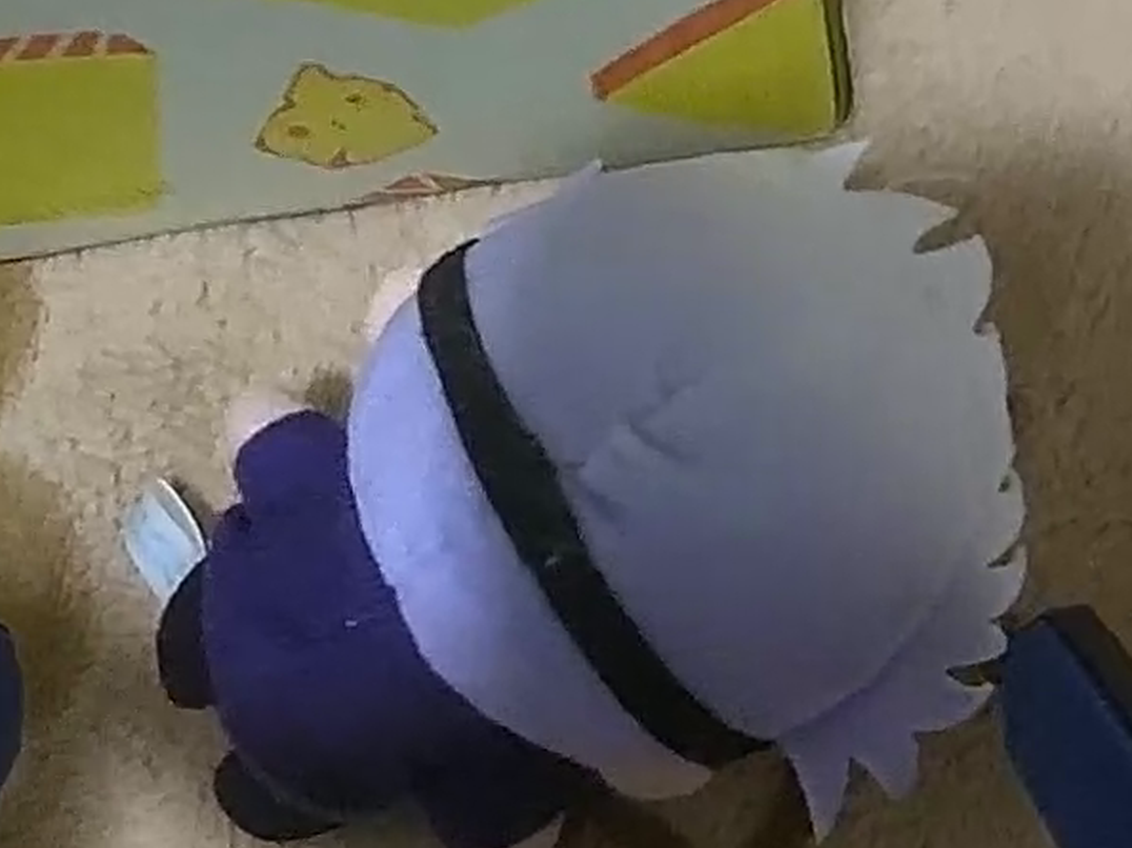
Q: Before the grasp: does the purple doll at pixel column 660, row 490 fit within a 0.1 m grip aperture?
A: yep
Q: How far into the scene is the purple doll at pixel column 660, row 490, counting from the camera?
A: roughly 0.107 m
